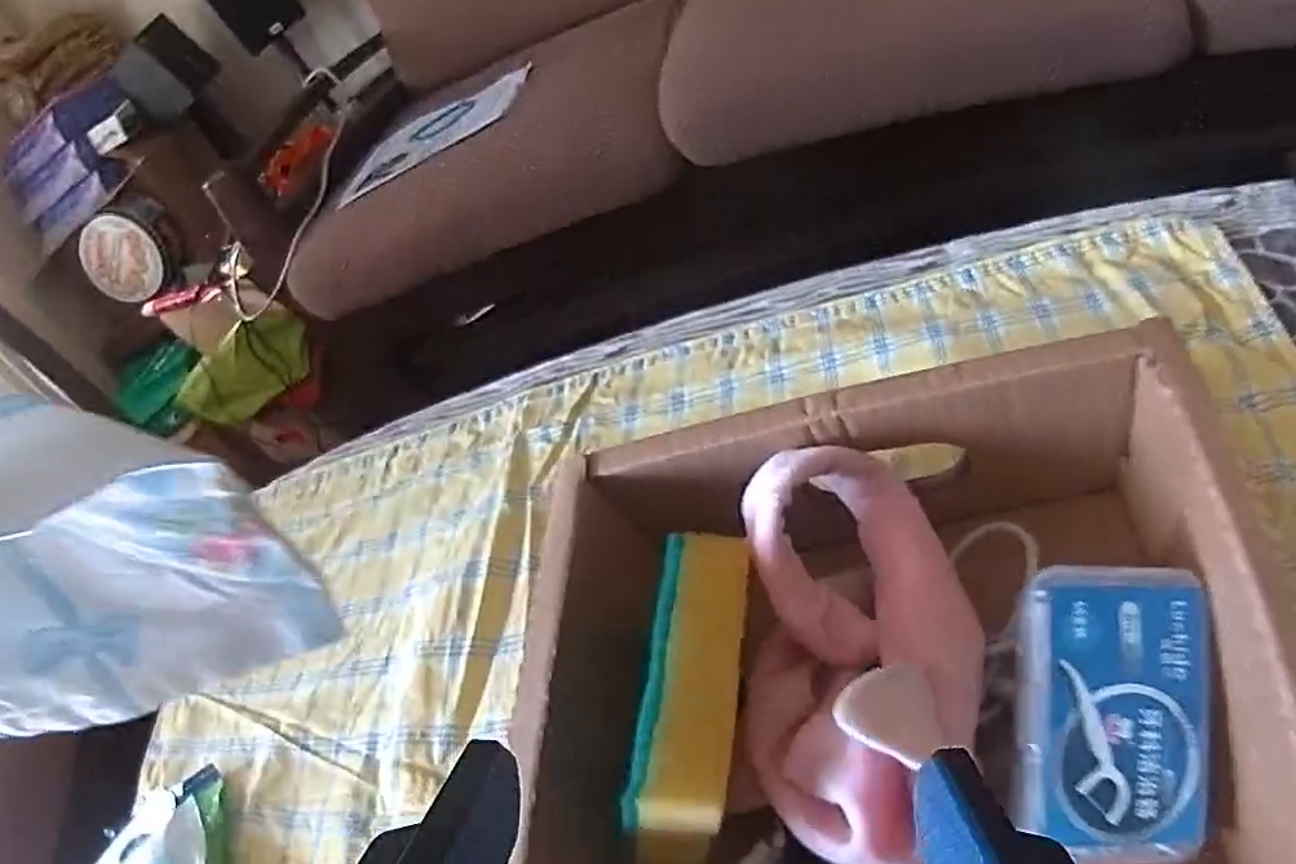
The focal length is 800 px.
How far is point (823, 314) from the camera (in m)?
0.441
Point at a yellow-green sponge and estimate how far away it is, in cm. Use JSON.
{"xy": [691, 699], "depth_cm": 23.2}
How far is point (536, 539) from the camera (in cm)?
42.3
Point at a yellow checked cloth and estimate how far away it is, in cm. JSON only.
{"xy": [427, 570], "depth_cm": 44.5}
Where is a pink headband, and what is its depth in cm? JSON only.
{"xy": [840, 647], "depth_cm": 26.3}
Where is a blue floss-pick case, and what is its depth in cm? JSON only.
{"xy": [1111, 712], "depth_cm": 20.9}
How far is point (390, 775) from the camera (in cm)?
37.1
